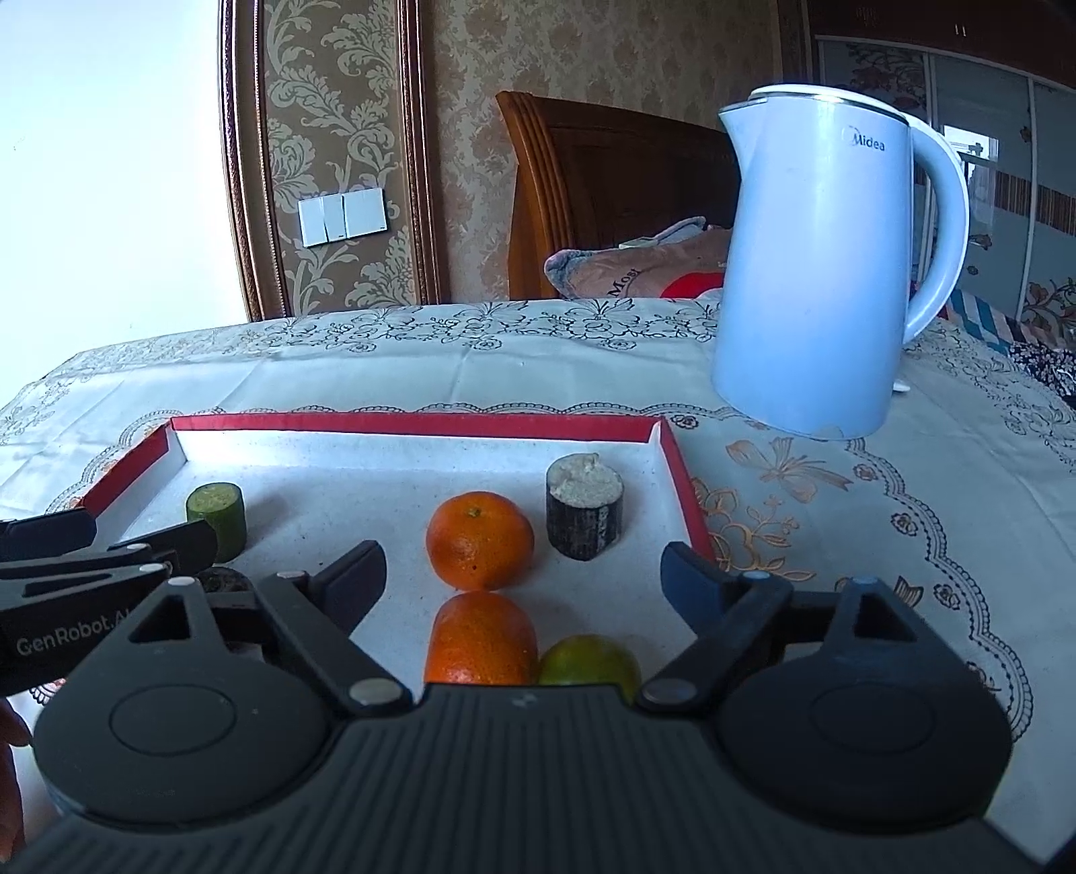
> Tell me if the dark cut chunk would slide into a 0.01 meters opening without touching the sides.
Nope
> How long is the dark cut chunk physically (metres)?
Approximately 0.048 meters
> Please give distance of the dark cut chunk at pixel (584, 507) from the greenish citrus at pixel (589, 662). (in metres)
Approximately 0.075 meters
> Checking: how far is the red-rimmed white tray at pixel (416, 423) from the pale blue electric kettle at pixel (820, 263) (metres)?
Approximately 0.264 meters
